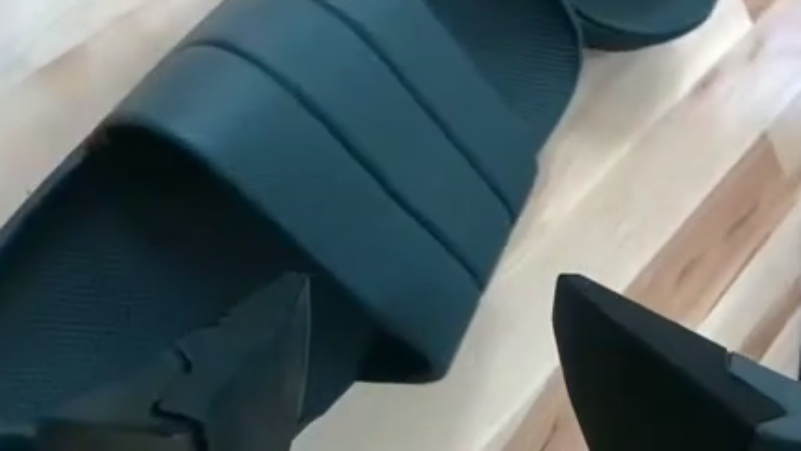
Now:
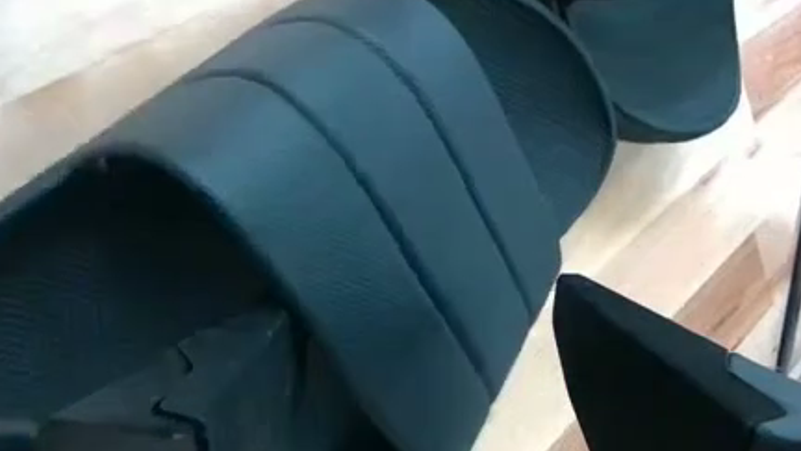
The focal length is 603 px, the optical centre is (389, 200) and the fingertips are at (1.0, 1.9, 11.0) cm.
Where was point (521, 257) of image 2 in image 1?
[499, 174]
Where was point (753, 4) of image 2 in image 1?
out of view
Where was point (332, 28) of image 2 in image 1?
out of view
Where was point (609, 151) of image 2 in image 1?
[577, 60]
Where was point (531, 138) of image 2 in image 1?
[499, 61]
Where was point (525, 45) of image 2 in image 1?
out of view
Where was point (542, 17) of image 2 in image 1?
out of view
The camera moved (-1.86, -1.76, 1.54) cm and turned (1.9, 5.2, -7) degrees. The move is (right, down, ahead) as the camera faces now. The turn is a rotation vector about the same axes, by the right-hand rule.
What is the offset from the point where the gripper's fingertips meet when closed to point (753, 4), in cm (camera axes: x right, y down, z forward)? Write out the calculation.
Match in image 1: out of view, so can't triangulate
Depth by eye ~ 26.8 cm
Right of the camera ~ 16.4 cm
Down from the camera ~ -8.8 cm
Offset = (right, down, depth) - fingertips = (16.4, -8.8, 26.8) - (1.0, 1.9, 11.0) = (15.4, -10.7, 15.8) cm
Between the fingers? no
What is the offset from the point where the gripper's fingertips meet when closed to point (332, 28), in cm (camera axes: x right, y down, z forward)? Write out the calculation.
Match in image 1: out of view, so can't triangulate
Depth by eye ~ 11.4 cm
Right of the camera = (x - centre x) * depth / focal length = (332 - 389) * 11.4 / 603 = -1.1 cm
Down from the camera = (y - centre y) * depth / focal length = (28 - 200) * 11.4 / 603 = -3.3 cm
Offset = (right, down, depth) - fingertips = (-1.1, -3.3, 11.4) - (1.0, 1.9, 11.0) = (-2.1, -5.2, 0.4) cm
Between the fingers? no
